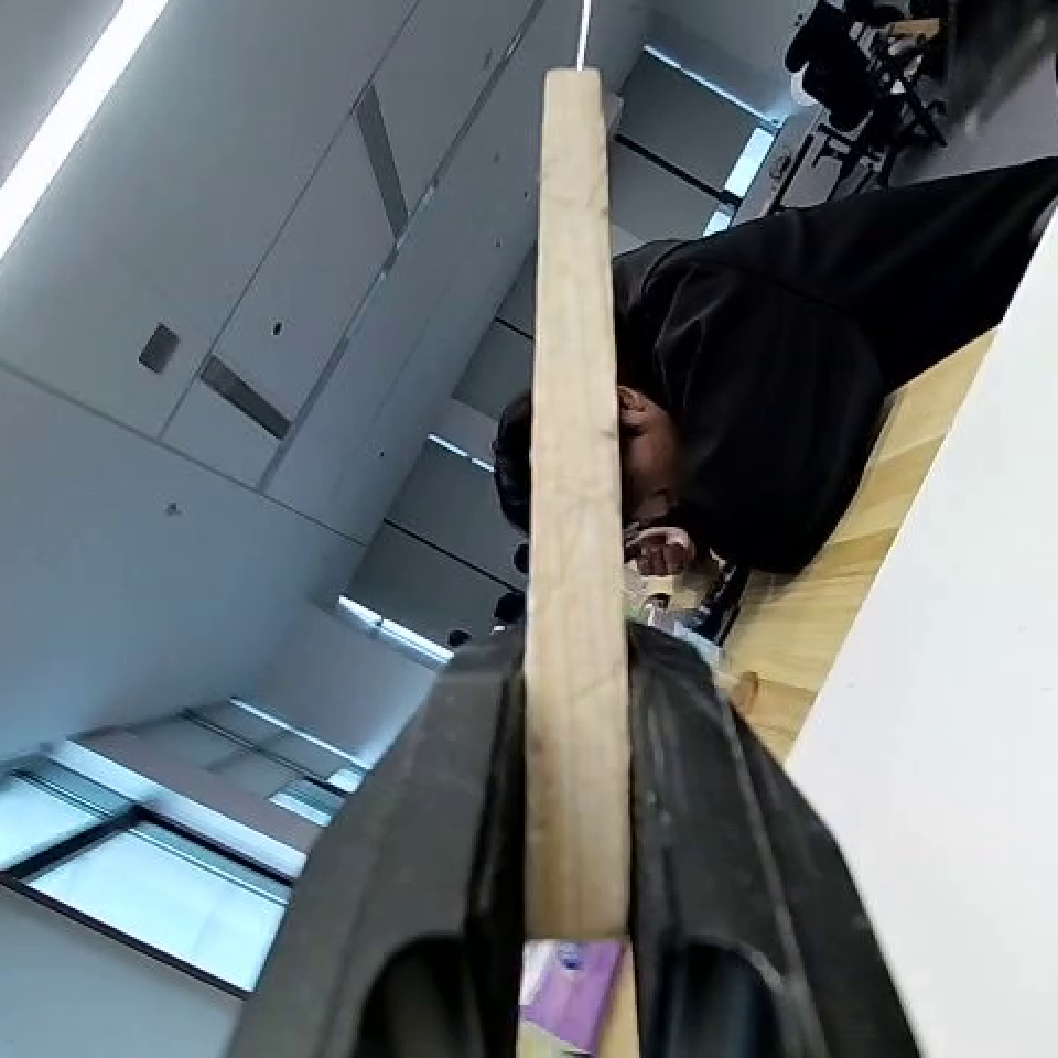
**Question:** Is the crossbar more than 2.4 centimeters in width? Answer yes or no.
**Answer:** No

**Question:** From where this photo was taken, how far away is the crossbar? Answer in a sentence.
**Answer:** The depth is 9.1 centimeters.

